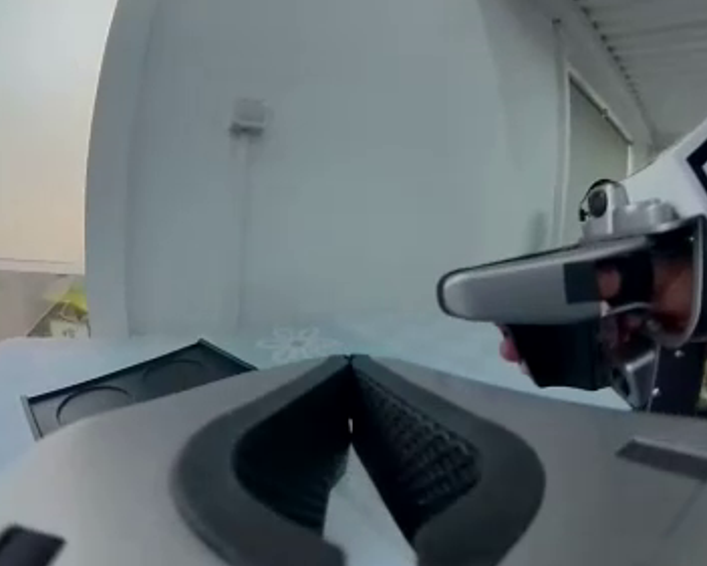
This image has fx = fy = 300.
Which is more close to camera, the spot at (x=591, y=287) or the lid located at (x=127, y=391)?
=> the spot at (x=591, y=287)
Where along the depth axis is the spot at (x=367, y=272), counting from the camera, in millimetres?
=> 1009 millimetres
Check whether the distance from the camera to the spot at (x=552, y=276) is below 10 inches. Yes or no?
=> yes
